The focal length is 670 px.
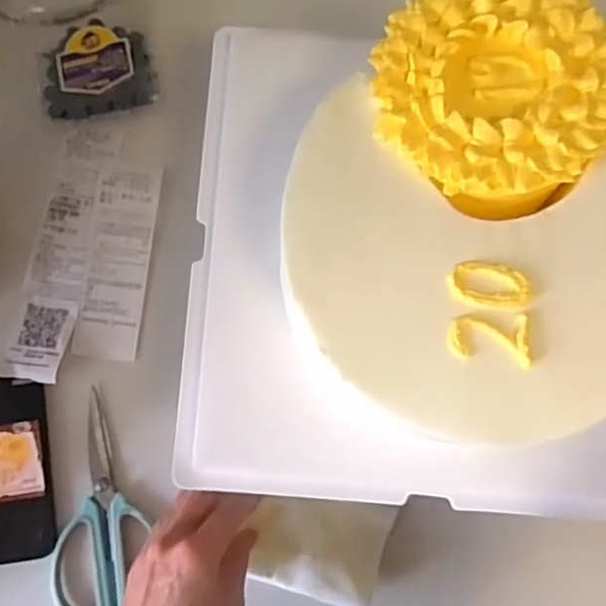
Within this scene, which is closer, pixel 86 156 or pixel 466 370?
pixel 466 370

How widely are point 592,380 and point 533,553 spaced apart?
0.43 meters

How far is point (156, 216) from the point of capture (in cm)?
58.1

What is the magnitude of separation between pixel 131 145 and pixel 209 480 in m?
0.33

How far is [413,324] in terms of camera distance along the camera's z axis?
33.7 centimetres

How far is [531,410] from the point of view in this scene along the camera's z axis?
0.33 meters

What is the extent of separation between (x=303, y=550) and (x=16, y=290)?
328 millimetres

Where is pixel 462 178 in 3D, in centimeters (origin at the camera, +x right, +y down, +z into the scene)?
(8.0, -6.3, 34.5)

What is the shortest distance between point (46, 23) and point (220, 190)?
311mm

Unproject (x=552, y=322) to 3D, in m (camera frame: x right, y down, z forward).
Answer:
(0.121, 0.010, 0.335)

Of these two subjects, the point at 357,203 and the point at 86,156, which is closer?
the point at 357,203

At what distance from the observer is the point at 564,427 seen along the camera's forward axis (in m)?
0.33

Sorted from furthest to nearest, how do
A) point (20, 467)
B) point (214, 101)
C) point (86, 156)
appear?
1. point (86, 156)
2. point (20, 467)
3. point (214, 101)

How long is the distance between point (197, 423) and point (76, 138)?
331 mm

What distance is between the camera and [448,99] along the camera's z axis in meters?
0.36

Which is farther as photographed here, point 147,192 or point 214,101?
point 147,192

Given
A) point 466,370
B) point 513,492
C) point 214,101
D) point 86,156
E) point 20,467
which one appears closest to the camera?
point 466,370

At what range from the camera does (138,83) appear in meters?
0.58

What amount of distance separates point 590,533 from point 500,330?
0.49 m

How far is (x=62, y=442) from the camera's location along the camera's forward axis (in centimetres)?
54.5

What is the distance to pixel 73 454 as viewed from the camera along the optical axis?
0.54 m

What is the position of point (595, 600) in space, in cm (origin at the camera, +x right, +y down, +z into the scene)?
(29.7, 30.4, 69.8)

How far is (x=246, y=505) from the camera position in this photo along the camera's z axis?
1.660 feet
